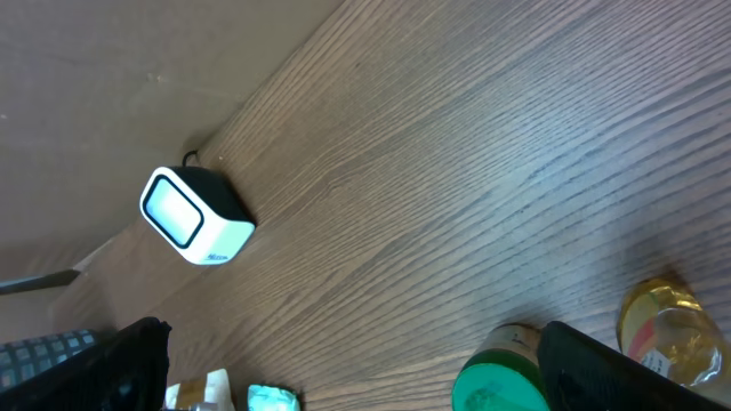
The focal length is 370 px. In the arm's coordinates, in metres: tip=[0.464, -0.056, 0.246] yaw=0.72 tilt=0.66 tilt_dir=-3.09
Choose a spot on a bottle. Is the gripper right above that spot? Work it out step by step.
Bottle: at (671, 340)
Spot straight below the gripper: (522, 236)
Gap right in the picture ≈ 0.087 m
Gap up in the picture ≈ -0.042 m
Picture right, in the arm's axes = (cos(yaw), sin(yaw)) = (cos(0.72), sin(0.72)) = (0.752, 0.659)
Picture up, in the arm's axes = (-sin(yaw), cos(yaw)) = (-0.659, 0.752)
Move = gap right × picture right + gap up × picture up = 0.087 × (0.752, 0.659) + (-0.042) × (-0.659, 0.752) = (0.093, 0.026) m
Target = tip + move = (0.464, -0.056) + (0.093, 0.026) = (0.557, -0.030) m
Distance to move = √(0.093² + 0.026²) = 0.097 m
Lined up (within 0.02 m)? 0.097 ≥ 0.02, so no
